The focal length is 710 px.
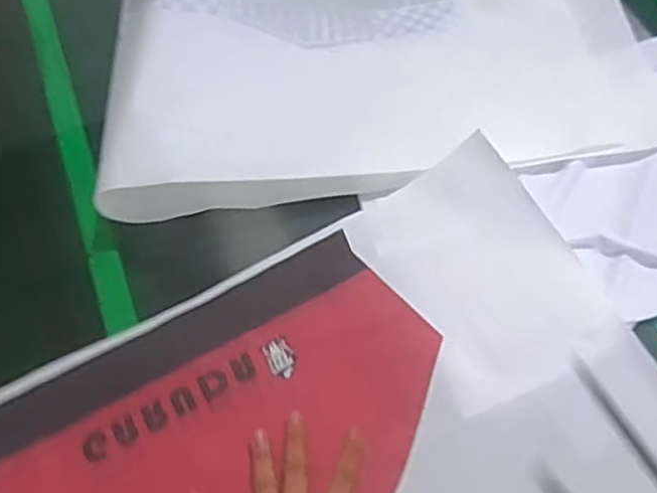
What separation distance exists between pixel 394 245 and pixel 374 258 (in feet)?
0.074

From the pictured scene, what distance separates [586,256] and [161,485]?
16.93 inches

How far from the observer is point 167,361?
2.121 feet

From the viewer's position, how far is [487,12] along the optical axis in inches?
32.57

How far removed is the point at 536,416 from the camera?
23.30 inches

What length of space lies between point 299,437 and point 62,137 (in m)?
0.425

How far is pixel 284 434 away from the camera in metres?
0.599

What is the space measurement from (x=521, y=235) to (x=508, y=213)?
0.081ft

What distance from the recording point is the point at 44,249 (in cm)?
98.0

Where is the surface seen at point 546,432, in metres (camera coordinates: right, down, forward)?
(0.185, 0.156, 0.586)

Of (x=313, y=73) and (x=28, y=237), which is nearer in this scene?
(x=313, y=73)

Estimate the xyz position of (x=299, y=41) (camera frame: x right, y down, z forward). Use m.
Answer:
(-0.030, -0.225, 0.778)

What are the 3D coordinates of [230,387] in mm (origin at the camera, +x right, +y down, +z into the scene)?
(-84, 124, 629)

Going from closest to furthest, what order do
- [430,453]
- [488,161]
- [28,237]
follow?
[430,453], [488,161], [28,237]

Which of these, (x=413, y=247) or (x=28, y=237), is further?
(x=28, y=237)

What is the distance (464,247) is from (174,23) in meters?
0.378

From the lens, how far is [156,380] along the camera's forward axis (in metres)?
0.640

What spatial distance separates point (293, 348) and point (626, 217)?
0.345 meters

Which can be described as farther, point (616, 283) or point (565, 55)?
point (565, 55)

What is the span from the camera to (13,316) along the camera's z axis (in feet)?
3.001

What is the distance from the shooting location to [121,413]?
62.8 cm

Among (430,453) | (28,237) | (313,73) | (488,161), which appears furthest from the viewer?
(28,237)

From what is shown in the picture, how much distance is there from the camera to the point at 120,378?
0.641 meters
